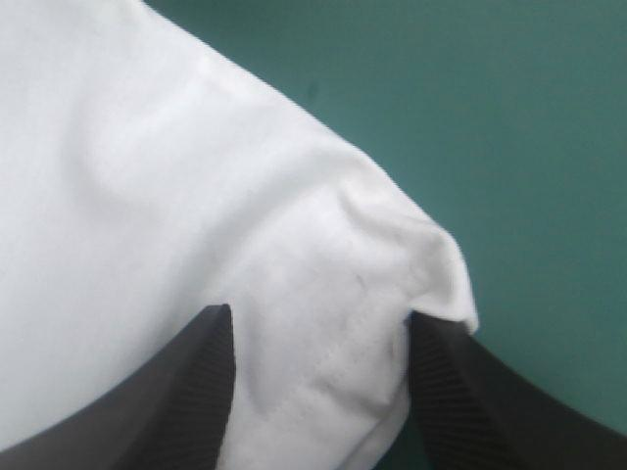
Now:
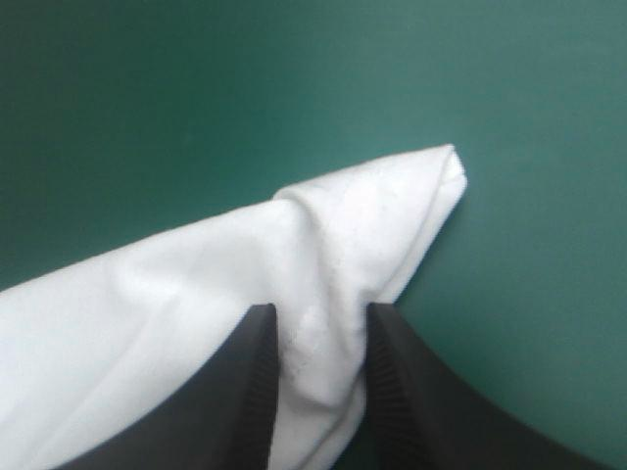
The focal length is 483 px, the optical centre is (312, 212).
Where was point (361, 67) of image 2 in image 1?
[528, 49]
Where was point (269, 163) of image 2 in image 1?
[415, 141]
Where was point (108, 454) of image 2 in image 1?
on the gripper
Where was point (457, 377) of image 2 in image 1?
on the gripper
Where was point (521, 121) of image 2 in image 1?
out of view
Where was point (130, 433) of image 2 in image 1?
on the gripper
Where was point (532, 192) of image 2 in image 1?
out of view
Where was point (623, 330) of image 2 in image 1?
out of view
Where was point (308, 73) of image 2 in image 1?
[465, 45]
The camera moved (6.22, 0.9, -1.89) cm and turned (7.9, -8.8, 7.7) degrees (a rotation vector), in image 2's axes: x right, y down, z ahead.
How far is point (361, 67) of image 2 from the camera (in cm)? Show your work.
Match in image 1: (528, 49)
Lens distortion: small
With the camera's turn undone = (528, 49) rotated by (-7.9, 8.8, -7.7) degrees = (591, 77)
Shift in x = 591 - 361 = 230 px
Pixels from centre = 591 - 312 = 279 px
Depth = (focal length * move right - pixels from centre * move ahead) / shift = (483 * 6.22 - 279 * (-1.89)) / 230 = (3004.26 - (-527.31)) / 230 = 3531.57 / 230 = 15.4 cm
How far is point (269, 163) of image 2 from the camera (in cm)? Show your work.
Match in image 1: (415, 141)
Lens distortion: small
With the camera's turn undone = (415, 141) rotated by (-7.9, 8.8, -7.7) degrees = (487, 188)
Shift in x = 487 - 269 = 218 px
Pixels from centre = 487 - 312 = 175 px
Depth = (focal length * move right - pixels from centre * move ahead) / shift = (483 * 6.22 - 175 * (-1.89)) / 218 = (3004.26 - (-330.75)) / 218 = 3335.01 / 218 = 15.3 cm
